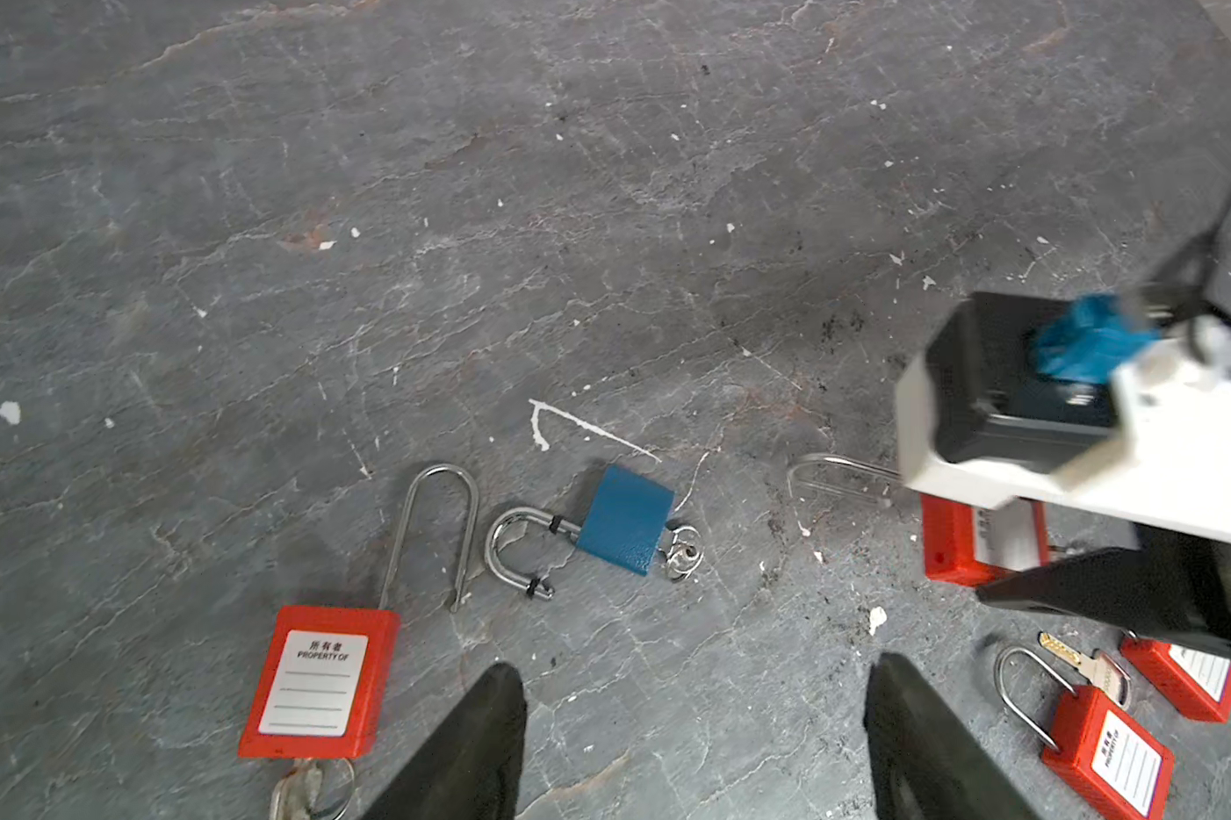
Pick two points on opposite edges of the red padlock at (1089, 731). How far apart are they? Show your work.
Real size ≈ 4.2 cm
Edge pixels: (1055, 772), (1115, 703)
Apparent size = √((1115 - 1055)² + (772 - 703)²) = 91 px
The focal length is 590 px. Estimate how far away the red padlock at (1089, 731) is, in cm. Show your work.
Depth = focal length · real size / apparent size = 590 · 4.2 / 91 = 27.2 cm
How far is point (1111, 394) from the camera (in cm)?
13.8
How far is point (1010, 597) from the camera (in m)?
0.211
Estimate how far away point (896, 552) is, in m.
0.303
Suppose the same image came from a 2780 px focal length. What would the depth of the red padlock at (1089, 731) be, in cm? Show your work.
Depth = focal length · real size / apparent size = 2780 · 4.2 / 91 = 128.3 cm
